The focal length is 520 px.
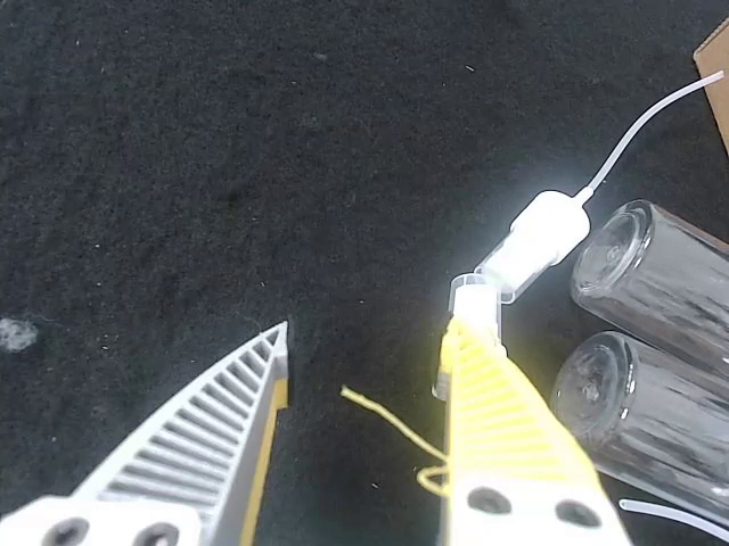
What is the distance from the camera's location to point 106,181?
6.93 inches

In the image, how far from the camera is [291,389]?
164mm

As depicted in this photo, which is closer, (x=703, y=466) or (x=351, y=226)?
(x=703, y=466)

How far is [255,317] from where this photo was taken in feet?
0.557

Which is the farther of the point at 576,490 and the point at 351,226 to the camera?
the point at 351,226

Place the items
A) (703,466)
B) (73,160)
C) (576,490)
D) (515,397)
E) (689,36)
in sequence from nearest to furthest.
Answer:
1. (576,490)
2. (515,397)
3. (703,466)
4. (73,160)
5. (689,36)

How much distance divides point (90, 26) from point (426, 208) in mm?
144

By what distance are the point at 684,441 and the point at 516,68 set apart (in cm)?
16.4

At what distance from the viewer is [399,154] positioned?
20.3cm

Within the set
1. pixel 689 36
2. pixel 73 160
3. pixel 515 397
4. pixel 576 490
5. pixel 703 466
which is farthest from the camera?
pixel 689 36

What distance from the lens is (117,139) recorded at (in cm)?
18.2

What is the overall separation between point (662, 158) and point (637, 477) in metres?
0.146

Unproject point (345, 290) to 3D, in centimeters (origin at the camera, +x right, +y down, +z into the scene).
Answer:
(-0.2, 0.9, 17.9)

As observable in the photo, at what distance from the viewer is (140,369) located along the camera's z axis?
158mm

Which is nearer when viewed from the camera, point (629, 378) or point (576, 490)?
point (576, 490)

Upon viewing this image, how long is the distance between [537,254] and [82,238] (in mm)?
152

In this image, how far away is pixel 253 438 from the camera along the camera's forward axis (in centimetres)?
10.0

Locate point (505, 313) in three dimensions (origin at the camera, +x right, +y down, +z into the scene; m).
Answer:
(0.056, 0.017, 0.188)

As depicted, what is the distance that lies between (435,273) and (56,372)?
0.126 metres

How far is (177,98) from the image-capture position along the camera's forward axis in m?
0.192

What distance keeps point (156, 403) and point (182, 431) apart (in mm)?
66

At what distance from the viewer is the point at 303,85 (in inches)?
8.09

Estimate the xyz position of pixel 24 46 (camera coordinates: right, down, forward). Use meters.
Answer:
(-0.119, -0.080, 0.188)
